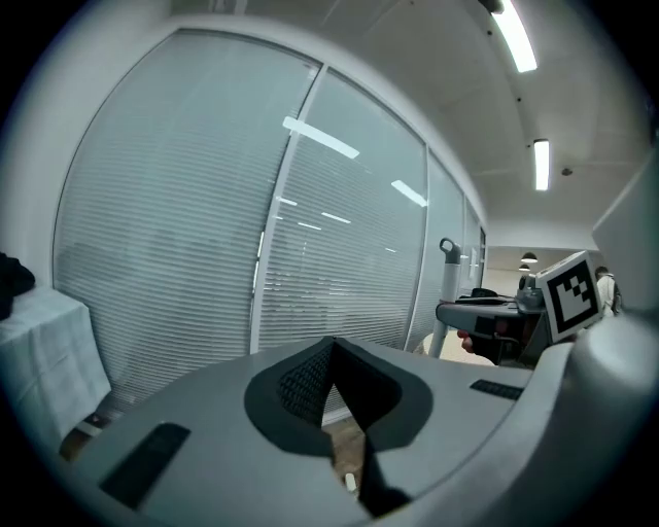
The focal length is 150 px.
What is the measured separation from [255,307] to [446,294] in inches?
24.75

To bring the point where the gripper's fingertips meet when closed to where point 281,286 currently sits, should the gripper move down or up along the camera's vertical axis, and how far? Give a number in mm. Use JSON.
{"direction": "down", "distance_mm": 55}

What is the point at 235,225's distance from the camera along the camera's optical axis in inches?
20.77

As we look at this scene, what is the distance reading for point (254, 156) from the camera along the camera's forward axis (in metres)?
0.533

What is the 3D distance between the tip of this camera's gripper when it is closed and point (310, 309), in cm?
63.3

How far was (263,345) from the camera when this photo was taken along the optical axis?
1.978ft

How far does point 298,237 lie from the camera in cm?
65.8

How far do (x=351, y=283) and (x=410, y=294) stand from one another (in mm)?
607

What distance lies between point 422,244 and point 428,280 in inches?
13.58

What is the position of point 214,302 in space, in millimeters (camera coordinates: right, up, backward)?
(-446, -157, -503)

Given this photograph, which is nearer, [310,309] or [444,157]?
[310,309]

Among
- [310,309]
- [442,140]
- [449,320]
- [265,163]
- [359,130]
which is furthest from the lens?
[442,140]

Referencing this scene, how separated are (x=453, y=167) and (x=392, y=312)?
2.045m

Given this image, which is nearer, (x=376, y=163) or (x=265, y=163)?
(x=265, y=163)

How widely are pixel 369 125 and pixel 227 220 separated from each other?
1041 millimetres

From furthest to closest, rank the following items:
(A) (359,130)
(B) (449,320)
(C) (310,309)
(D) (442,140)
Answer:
(D) (442,140), (A) (359,130), (C) (310,309), (B) (449,320)

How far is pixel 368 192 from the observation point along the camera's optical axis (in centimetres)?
84.0

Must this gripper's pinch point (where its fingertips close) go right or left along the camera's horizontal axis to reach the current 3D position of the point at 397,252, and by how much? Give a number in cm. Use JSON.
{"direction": "right", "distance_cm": 44.2}

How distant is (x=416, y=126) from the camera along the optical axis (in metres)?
1.102

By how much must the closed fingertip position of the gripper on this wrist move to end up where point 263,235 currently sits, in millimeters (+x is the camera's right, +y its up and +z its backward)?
(-279, 157, -473)

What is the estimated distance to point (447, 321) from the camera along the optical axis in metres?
0.163

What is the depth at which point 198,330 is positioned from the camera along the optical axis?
46.9 centimetres

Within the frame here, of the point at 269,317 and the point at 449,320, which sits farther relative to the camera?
the point at 269,317

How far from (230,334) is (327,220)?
0.658 metres

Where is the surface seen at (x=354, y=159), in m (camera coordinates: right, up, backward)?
(0.131, 0.577, -0.779)

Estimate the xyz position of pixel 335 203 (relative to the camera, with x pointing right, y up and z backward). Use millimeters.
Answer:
(18, 286, -737)

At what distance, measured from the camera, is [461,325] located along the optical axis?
0.145 m
